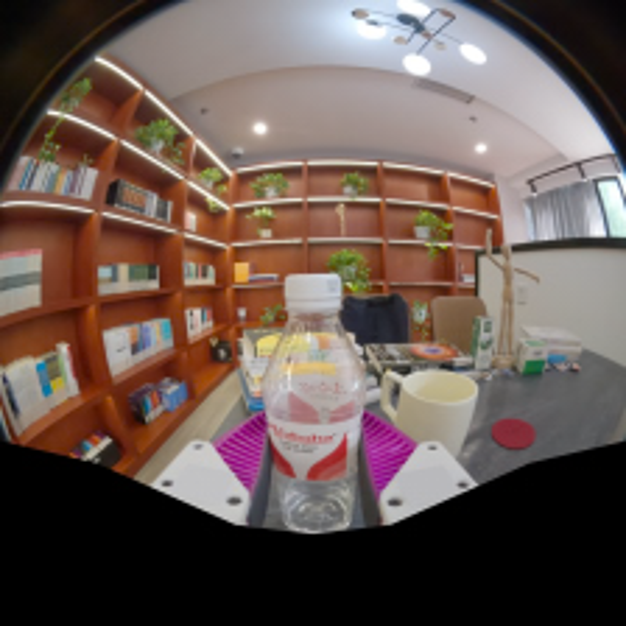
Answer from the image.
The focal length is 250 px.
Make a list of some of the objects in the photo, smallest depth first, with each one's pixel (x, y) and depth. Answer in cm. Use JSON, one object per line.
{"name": "white mug", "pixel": [437, 403], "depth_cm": 18.8}
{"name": "green and white box", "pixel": [482, 325], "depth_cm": 49.0}
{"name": "wooden mannequin figure", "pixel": [504, 359], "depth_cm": 49.1}
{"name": "brown chair", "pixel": [451, 317], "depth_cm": 106.0}
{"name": "green potted plant", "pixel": [210, 177], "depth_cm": 188.1}
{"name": "green potted plant", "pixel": [431, 227], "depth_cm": 215.4}
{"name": "green potted plant", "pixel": [353, 185], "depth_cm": 221.2}
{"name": "green potted plant", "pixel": [269, 185], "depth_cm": 225.4}
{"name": "green potted plant", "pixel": [347, 264], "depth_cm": 228.4}
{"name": "green potted plant", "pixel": [264, 216], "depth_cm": 236.2}
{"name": "green potted plant", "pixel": [272, 314], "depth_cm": 255.6}

